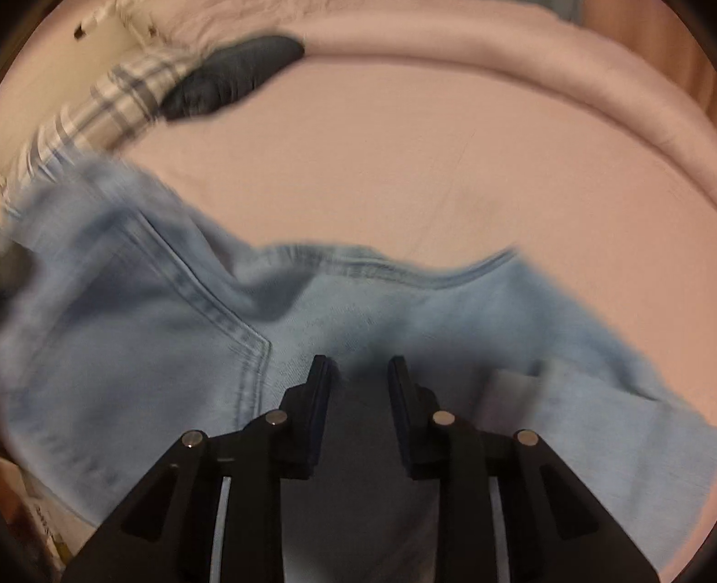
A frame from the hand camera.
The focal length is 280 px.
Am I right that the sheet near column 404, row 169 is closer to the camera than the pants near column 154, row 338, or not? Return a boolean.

False

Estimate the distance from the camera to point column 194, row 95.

270 mm.

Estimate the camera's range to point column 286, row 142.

226 mm.

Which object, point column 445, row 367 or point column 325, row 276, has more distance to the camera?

Point column 325, row 276.

